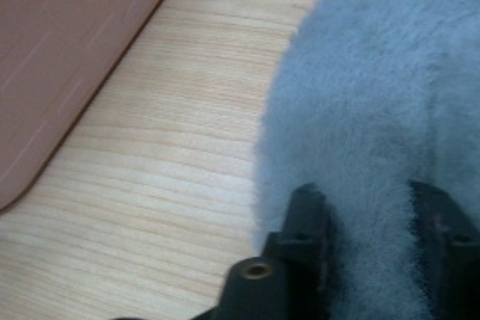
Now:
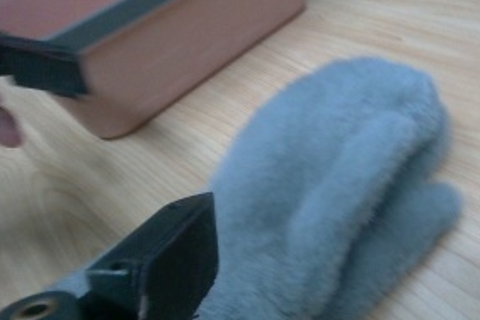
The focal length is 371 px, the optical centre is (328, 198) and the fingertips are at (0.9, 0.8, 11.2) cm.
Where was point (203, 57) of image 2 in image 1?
[90, 44]
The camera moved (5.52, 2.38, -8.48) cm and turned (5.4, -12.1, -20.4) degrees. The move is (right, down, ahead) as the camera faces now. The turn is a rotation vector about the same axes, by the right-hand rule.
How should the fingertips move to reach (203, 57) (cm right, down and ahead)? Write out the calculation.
In image 1: (90, 44)
Lens distortion: small
With the camera's turn undone = (90, 44) rotated by (-5.4, 12.1, 20.4) degrees = (246, 43)
Shift in x = 246 - 203 = 43 px
Pixels from centre = 246 - 328 = -82 px
Depth = (focal length * move right - pixels from centre * move ahead) / shift = (371 * 5.52 - (-82) * (-8.48)) / 43 = (2047.92 - 695.36) / 43 = 1352.56 / 43 = 31.5 cm
Right of the camera ≈ -10.8 cm
Down from the camera ≈ -12.1 cm
Offset = (right, down, depth) - fingertips = (-10.8, -12.1, 31.5) - (0.9, 0.8, 11.2) = (-11.7, -12.9, 20.3) cm
Between the fingers? no
